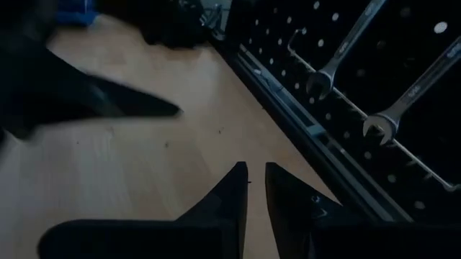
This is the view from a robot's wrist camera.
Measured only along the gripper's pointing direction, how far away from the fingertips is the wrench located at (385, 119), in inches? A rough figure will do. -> Approx. 4 inches.
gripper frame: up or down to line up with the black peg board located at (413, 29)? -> You'd move up.
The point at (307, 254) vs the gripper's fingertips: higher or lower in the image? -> The point at (307, 254) is lower in the image.
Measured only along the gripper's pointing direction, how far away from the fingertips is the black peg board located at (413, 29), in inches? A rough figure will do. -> Approx. 5 inches.
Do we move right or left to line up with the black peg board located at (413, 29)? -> That's right.
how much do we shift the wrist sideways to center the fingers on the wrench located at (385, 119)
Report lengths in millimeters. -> About 127 millimeters to the right.
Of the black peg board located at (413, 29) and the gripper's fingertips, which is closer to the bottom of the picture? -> The gripper's fingertips are nearer the bottom of the picture than the black peg board located at (413, 29).
